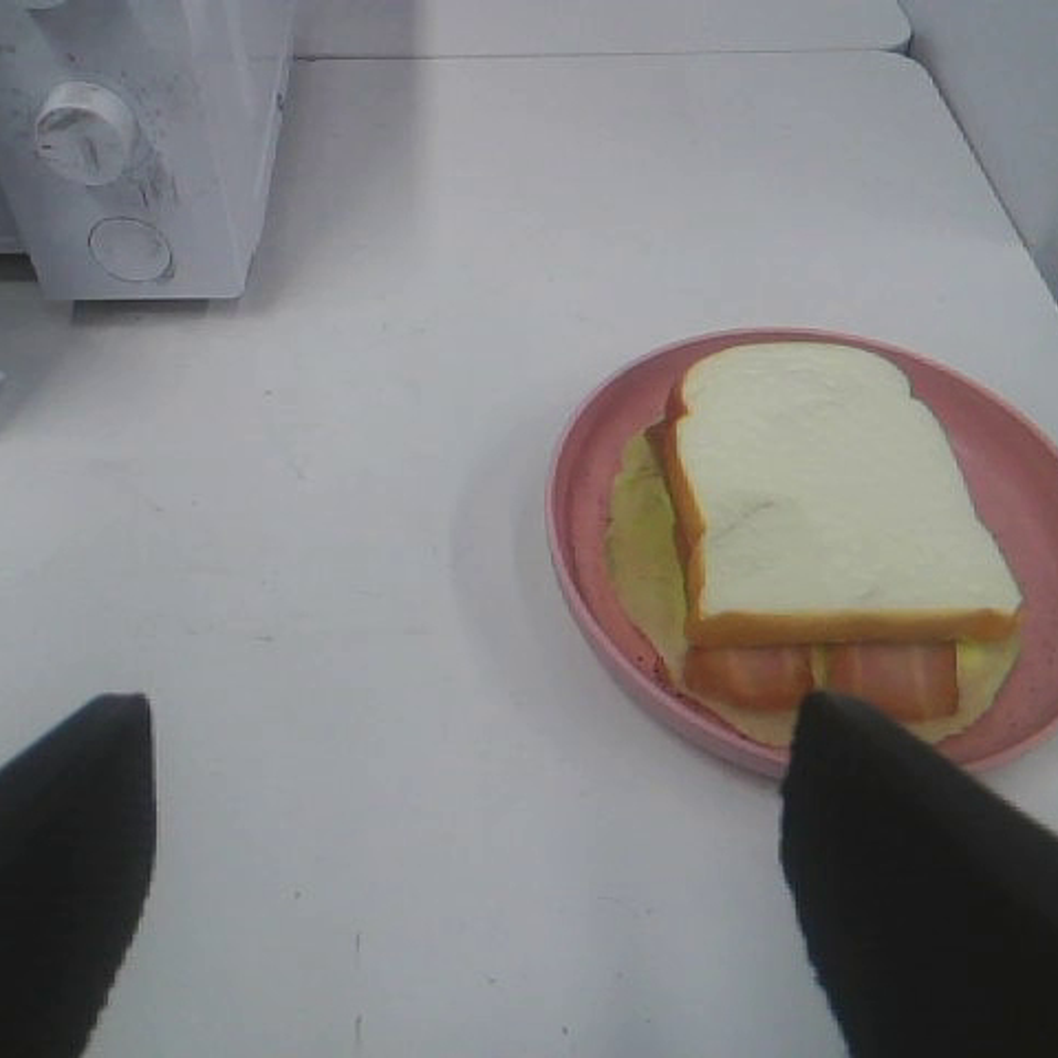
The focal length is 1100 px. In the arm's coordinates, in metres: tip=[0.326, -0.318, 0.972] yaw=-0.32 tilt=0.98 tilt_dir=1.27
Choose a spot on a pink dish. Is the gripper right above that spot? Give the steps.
Pink dish: at (589, 580)
Going straight down, the gripper lands: below the picture
Error right in the picture ≈ 0.046 m
Error up in the picture ≈ 0.168 m
Picture right, in the arm's axes = (cos(yaw), sin(yaw)) = (cos(-0.32), sin(-0.32)) = (0.949, -0.315)
Picture up, in the arm's axes = (-sin(yaw), cos(yaw)) = (0.315, 0.949)
Move = error right * picture right + error up * picture up = 0.046 * (0.949, -0.315) + 0.168 * (0.315, 0.949) = (0.097, 0.145) m
Target = tip + move = (0.326, -0.318) + (0.097, 0.145) = (0.423, -0.173) m
Length of the move = sqrt(0.097^2 + 0.145^2) = 0.174 m
Lined up (within 0.02 m)? 0.174 >= 0.02, so no
